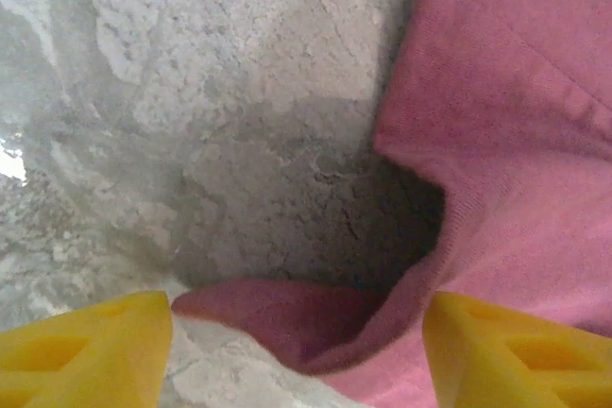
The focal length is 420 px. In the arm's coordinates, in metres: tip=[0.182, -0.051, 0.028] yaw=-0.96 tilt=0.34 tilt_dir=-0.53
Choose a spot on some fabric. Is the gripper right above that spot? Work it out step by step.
Fabric: pixel (504, 104)
Spot straight below the gripper: (279, 279)
Gap right in the image ≈ 0.062 m
Gap up in the image ≈ 0.042 m
Image right, in the arm's axes = (cos(yaw), sin(yaw)) = (cos(-0.96), sin(-0.96)) = (0.574, -0.819)
Image up, in the arm's axes = (-sin(yaw), cos(yaw)) = (0.819, 0.574)
Move = gap right × image right + gap up × image up = 0.062 × (0.574, -0.819) + 0.042 × (0.819, 0.574) = (0.070, -0.027) m
New position = tip + move = (0.182, -0.051) + (0.070, -0.027) = (0.252, -0.078) m
Distance to move = √(0.070² + (-0.027)²) = 0.075 m
Lined up (within 0.02 m)? 0.075 ≥ 0.02, so no
